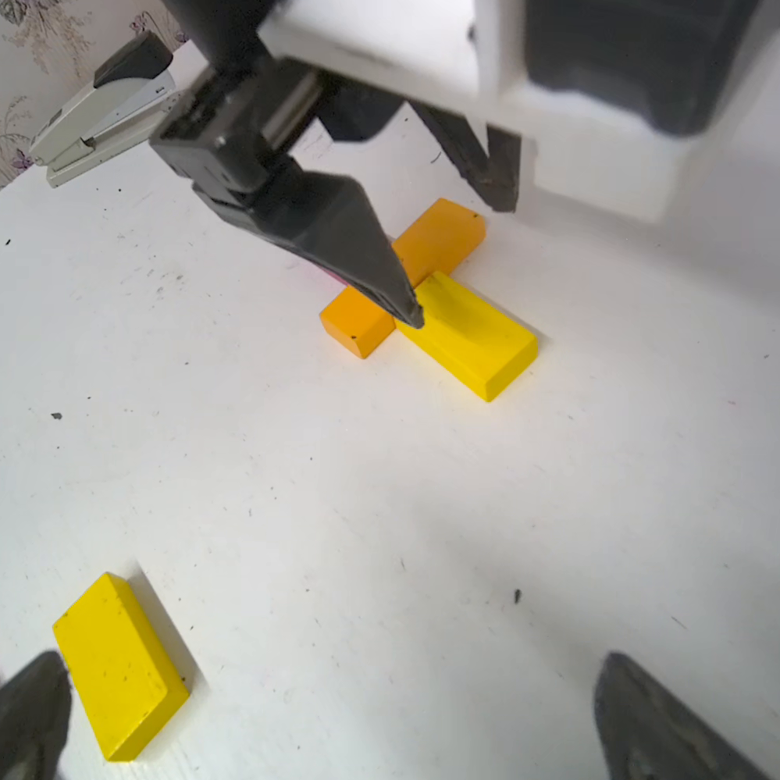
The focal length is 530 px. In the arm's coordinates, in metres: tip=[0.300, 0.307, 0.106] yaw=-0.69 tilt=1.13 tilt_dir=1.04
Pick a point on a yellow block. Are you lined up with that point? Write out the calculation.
Yellow block: pixel (131, 692)
Where the gripper would land if it went straight down: (418, 735)
Gap right in the image ≈ -0.102 m
Gap up in the image ≈ 0.014 m
Image right, in the arm's axes = (cos(yaw), sin(yaw)) = (cos(-0.69), sin(-0.69)) = (0.771, -0.637)
Image up, in the arm's axes = (-sin(yaw), cos(yaw)) = (0.637, 0.771)
Move = gap right · image right + gap up · image up = -0.102 · (0.771, -0.637) + 0.014 · (0.637, 0.771) = (-0.070, 0.076) m
Target = tip + move = (0.300, 0.307) + (-0.070, 0.076) = (0.230, 0.383) m
Distance to move = √((-0.070)² + 0.076²) = 0.103 m
Lined up (within 0.02 m)? 0.103 ≥ 0.02, so no
